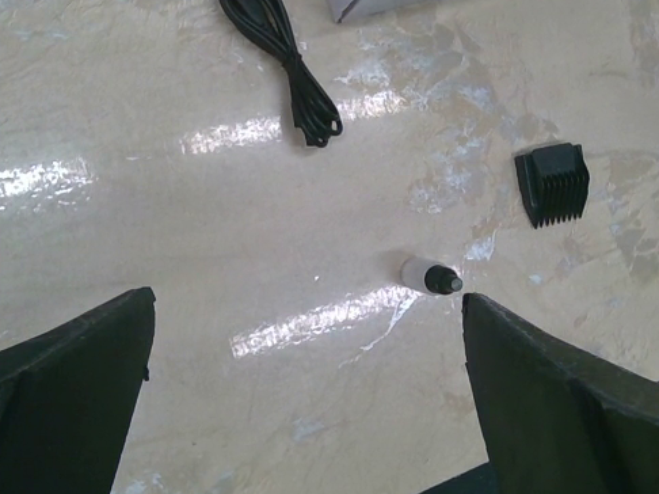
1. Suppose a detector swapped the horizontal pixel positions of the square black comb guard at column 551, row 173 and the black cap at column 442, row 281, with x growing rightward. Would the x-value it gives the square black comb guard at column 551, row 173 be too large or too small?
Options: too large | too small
too small
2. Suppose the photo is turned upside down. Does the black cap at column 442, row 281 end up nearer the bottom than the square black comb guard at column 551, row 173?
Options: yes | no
no
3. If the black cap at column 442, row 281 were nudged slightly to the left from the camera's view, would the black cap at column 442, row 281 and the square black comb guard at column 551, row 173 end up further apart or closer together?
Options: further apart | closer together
further apart
